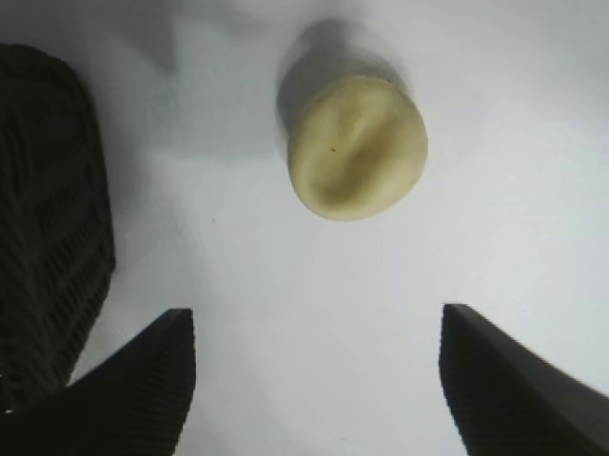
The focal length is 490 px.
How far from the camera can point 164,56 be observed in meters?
0.224

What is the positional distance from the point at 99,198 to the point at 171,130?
48 mm

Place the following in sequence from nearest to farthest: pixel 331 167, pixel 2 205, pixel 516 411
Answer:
pixel 516 411 < pixel 2 205 < pixel 331 167

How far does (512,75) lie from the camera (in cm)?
21.1

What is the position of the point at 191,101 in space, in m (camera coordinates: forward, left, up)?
(0.230, 0.054, 0.055)

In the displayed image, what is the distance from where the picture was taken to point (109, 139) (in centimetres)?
24.0

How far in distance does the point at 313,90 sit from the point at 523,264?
132 millimetres

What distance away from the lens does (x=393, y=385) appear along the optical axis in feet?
0.898

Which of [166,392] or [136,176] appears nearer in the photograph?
[166,392]

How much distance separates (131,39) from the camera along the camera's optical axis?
0.223 m

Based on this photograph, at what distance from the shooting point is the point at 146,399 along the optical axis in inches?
3.58

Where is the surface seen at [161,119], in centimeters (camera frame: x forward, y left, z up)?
(23.4, 7.0, 4.7)

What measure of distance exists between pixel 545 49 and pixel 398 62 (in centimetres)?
6.1

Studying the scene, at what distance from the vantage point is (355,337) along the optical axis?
0.265 m

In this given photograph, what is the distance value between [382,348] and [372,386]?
0.026 metres

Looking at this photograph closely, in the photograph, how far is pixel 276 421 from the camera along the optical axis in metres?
0.292

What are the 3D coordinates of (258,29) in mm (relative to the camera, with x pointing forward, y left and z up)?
(216, 22, 83)

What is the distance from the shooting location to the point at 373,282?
0.252m

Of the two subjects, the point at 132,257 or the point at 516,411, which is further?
the point at 132,257

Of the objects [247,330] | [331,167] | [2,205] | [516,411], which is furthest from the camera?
[247,330]

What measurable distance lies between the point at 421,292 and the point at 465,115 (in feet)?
0.299

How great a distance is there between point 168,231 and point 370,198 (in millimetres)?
114

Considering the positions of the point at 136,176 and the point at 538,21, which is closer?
the point at 538,21
